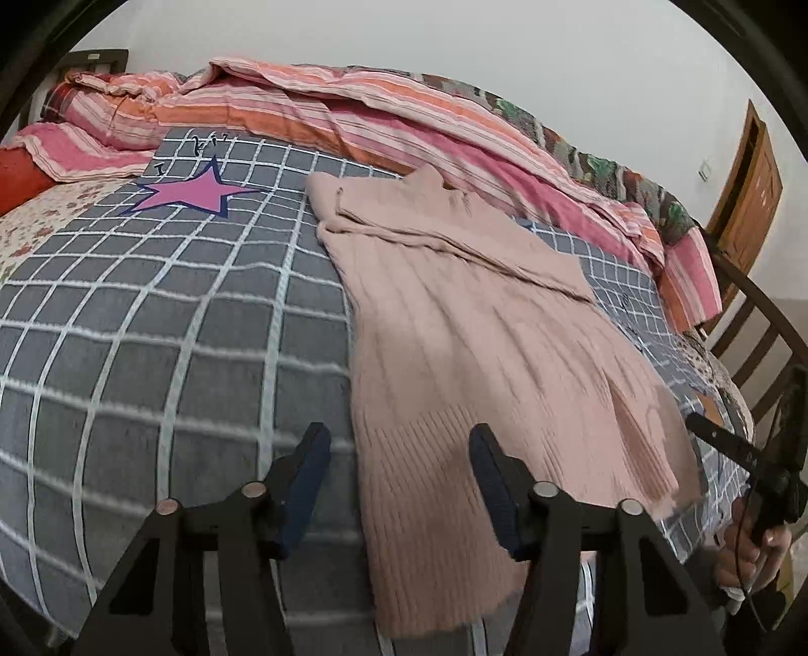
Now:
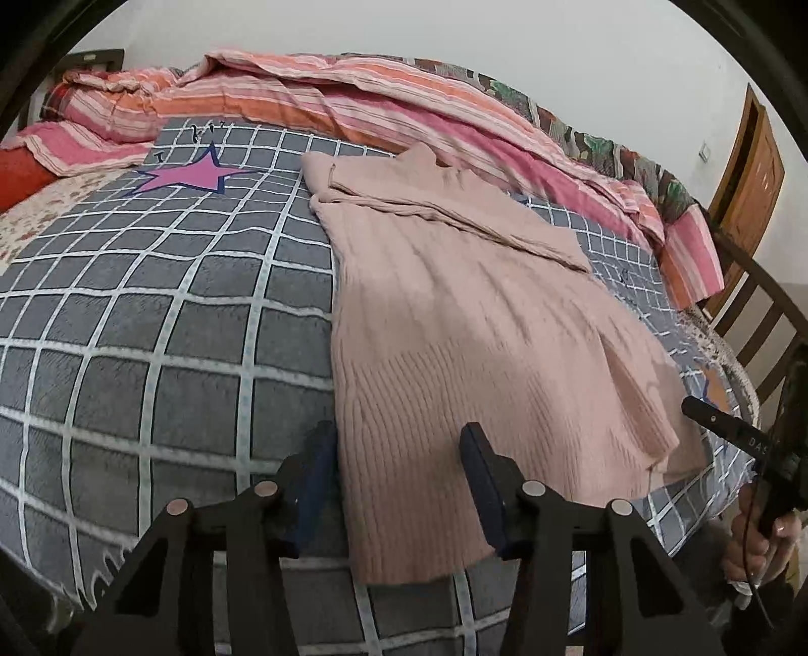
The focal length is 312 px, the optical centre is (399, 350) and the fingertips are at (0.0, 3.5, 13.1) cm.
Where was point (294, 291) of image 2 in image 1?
[308, 343]
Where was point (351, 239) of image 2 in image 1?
[362, 277]
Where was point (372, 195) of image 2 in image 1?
[380, 224]
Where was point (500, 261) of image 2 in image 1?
[507, 295]
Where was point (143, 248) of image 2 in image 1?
[144, 283]
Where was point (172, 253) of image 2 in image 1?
[176, 290]
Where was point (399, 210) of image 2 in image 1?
[408, 241]
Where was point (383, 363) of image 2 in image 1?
[404, 424]
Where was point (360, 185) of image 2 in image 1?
[368, 212]
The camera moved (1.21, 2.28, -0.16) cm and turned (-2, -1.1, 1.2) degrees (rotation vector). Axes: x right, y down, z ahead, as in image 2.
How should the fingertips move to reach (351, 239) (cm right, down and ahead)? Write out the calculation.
In image 1: (362, 277)
Lens distortion: too large to triangulate
Estimated depth ≈ 21.1 cm
Right of the camera ≈ -3.5 cm
Down from the camera ≈ -7.9 cm
Offset = (right, down, depth) - fingertips = (-3.5, -7.9, 21.1) - (0.0, 3.5, 13.1) = (-3.5, -11.4, 8.0) cm
Would closing now pinch that exact spot? no
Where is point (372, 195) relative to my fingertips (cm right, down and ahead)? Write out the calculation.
In image 1: (380, 224)
Lens distortion: too large to triangulate
Estimated depth ≈ 29.0 cm
Right of the camera ≈ -2.8 cm
Down from the camera ≈ -15.9 cm
Offset = (right, down, depth) - fingertips = (-2.8, -15.9, 29.0) - (0.0, 3.5, 13.1) = (-2.8, -19.4, 15.9) cm
Would closing now pinch that exact spot? no
